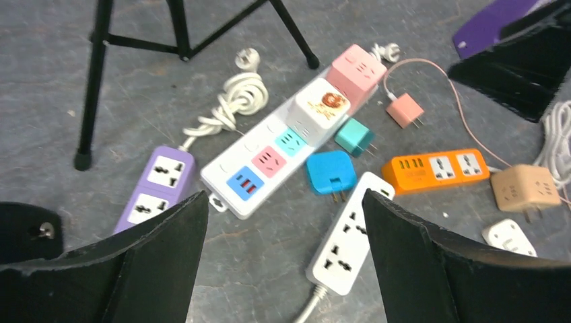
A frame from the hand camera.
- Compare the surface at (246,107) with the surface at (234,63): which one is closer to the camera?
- Weighing the surface at (246,107) against the surface at (234,63) for camera distance, the nearer is the surface at (246,107).
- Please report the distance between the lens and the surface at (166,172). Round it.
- In this image, the depth of the surface at (166,172) is roughly 34 cm.
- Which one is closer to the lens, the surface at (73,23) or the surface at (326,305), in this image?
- Between the surface at (73,23) and the surface at (326,305), the one that comes first in depth is the surface at (326,305).
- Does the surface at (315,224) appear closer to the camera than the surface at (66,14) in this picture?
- yes
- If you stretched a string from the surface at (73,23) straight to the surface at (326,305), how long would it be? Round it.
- The distance separating the surface at (73,23) and the surface at (326,305) is roughly 54 cm.
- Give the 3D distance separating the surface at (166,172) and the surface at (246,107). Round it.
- As the crow flies, the surface at (166,172) to the surface at (246,107) is 14 cm.
